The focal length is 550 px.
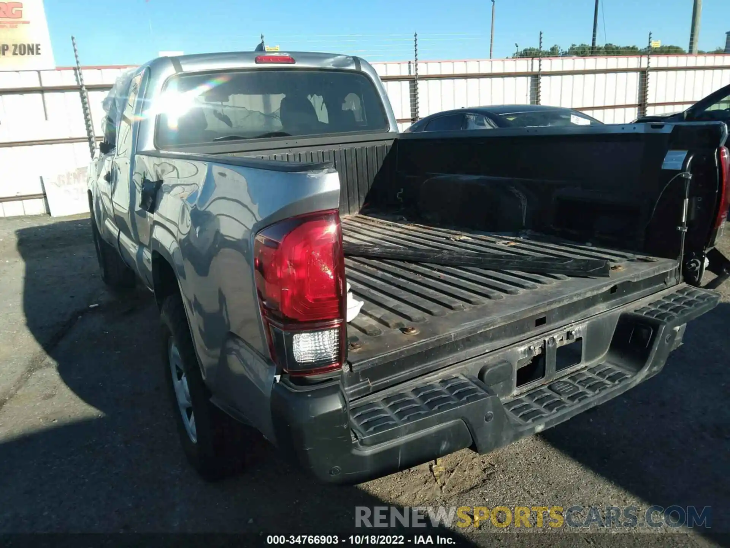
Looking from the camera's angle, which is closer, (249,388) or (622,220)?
(249,388)

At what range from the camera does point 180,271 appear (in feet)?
7.84

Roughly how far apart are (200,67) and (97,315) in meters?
2.85

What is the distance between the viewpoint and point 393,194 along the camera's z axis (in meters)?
4.62

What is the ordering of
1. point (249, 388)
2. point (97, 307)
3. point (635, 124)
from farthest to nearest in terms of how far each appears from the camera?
point (97, 307) → point (635, 124) → point (249, 388)

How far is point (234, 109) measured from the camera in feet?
12.7

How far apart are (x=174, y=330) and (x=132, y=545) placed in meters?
0.93

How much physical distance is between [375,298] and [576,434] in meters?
1.42

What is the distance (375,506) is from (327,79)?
10.4 feet

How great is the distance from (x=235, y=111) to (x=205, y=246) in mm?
2089

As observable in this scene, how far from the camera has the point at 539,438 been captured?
9.82 feet

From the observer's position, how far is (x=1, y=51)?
546 inches

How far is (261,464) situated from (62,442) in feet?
4.01

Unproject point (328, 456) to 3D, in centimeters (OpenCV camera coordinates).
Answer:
(-11, 57, 173)

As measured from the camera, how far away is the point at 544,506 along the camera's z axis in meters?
2.47

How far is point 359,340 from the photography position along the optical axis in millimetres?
2053

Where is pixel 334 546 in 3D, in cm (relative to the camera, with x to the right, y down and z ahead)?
(-13, 114, 231)

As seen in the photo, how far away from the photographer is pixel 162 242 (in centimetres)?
267

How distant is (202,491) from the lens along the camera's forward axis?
2.67 metres

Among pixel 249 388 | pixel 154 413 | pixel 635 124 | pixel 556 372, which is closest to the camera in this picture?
pixel 249 388

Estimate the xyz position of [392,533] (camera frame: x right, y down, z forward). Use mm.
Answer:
(120, 1118, 2375)

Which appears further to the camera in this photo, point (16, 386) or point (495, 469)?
point (16, 386)
